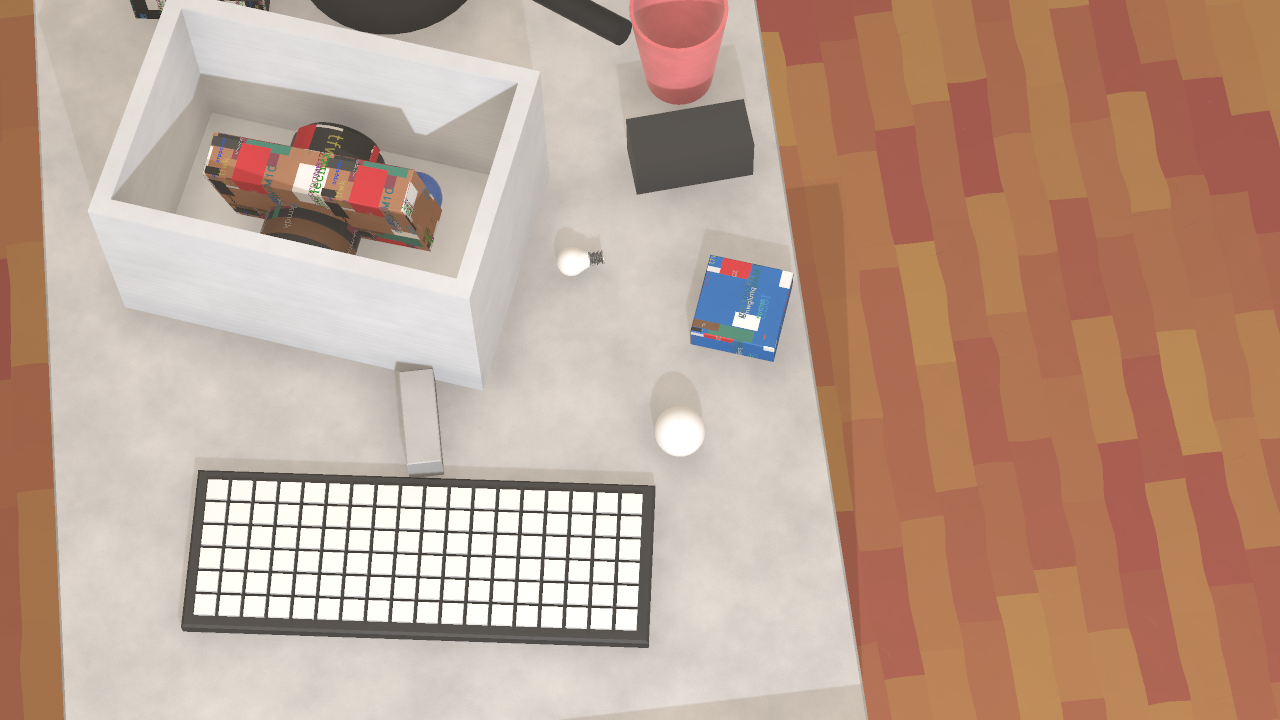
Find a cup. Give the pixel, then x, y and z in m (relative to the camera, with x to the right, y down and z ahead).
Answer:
[678, 45], at (0.032, -0.262, 2.555)

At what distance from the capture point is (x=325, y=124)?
2.447m

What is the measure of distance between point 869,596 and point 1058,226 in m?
0.464

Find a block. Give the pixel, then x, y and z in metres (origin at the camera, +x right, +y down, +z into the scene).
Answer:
[690, 146], at (0.041, -0.172, 2.464)

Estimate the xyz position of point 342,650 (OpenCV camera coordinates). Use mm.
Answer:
(-228, 222, 2346)

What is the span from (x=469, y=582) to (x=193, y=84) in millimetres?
469

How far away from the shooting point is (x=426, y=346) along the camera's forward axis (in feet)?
7.817

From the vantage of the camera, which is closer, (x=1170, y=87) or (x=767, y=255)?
(x=767, y=255)

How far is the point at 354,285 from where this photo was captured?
91.02 inches

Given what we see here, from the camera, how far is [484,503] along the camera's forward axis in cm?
237.6

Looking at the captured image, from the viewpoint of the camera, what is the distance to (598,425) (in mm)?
2421

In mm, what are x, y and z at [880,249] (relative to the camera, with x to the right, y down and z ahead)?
(253, -116, 3223)

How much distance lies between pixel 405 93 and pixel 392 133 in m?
0.076

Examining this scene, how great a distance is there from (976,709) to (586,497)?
77.5 centimetres

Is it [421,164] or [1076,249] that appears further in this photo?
[1076,249]

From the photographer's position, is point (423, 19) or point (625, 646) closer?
point (625, 646)

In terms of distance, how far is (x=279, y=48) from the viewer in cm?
240.5

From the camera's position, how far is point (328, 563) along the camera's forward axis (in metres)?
2.358

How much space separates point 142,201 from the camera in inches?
94.55
